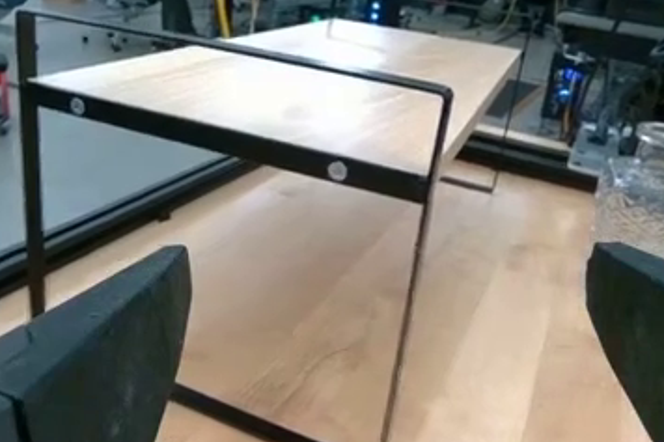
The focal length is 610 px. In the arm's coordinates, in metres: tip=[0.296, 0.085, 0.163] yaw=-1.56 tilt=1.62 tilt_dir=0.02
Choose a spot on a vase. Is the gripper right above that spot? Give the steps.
Vase: pixel (655, 206)
Spot straight below the gripper: below the picture
Offset right in the picture ≈ 0.209 m
Offset up in the picture ≈ 0.260 m
Picture right, in the arm's axes = (cos(yaw), sin(yaw)) = (cos(-1.56), sin(-1.56)) = (0.011, -1.000)
Picture up, in the arm's axes = (-sin(yaw), cos(yaw)) = (1.000, 0.011)
Move = offset right × picture right + offset up × picture up = 0.209 × (0.011, -1.000) + 0.260 × (1.000, 0.011) = (0.262, -0.206) m
New position = tip + move = (0.296, 0.085) + (0.262, -0.206) = (0.558, -0.121) m
Distance to move = √(0.262² + (-0.206)²) = 0.333 m
Lined up (within 0.02 m)? 0.333 ≥ 0.02, so no
